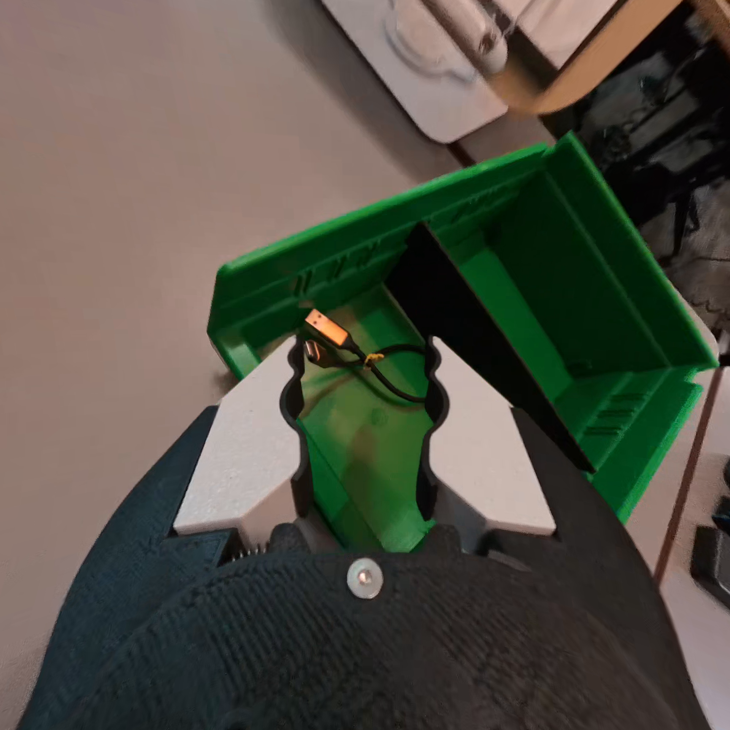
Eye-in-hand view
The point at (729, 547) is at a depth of 0.330 m.
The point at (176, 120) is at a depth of 0.234 m.
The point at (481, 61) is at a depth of 0.230 m.
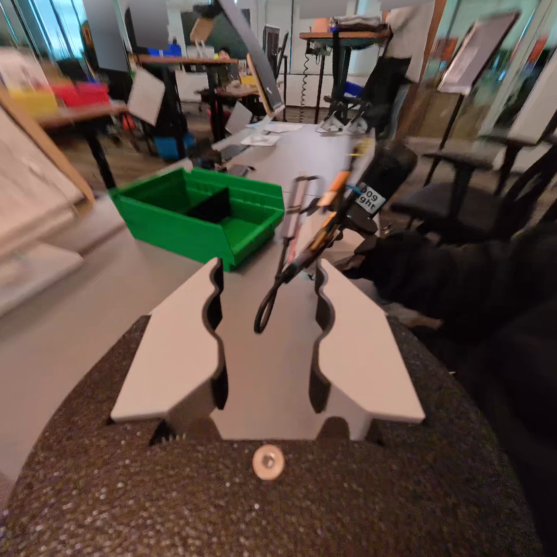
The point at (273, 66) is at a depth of 2.075 m.
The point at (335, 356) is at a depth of 0.077 m.
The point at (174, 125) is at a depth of 3.184 m.
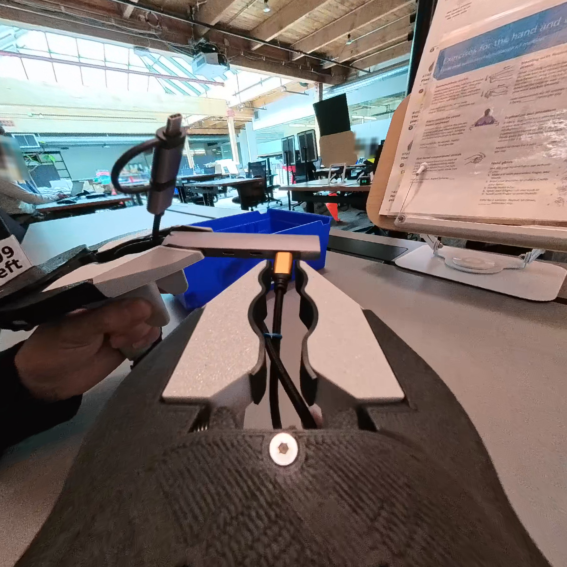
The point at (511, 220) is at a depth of 0.300 m.
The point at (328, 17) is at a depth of 4.781 m.
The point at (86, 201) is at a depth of 2.432 m.
